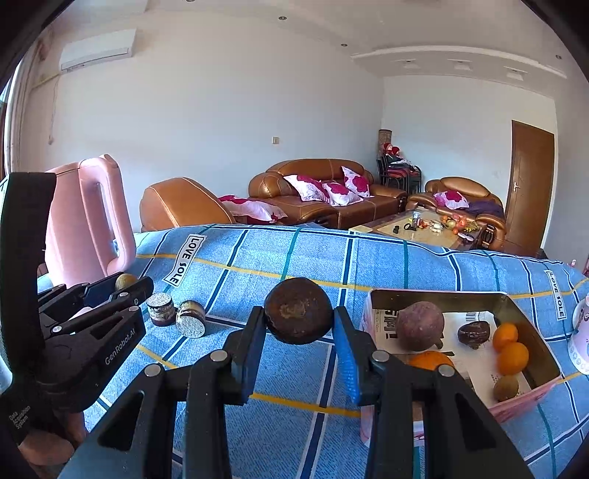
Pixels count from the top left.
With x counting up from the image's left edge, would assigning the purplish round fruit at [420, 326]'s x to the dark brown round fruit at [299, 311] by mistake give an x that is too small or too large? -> Too large.
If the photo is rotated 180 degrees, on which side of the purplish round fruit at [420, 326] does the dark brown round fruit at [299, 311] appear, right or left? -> Right.
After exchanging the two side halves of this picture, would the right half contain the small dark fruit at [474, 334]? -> No.
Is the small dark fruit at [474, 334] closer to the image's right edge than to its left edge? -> Yes.
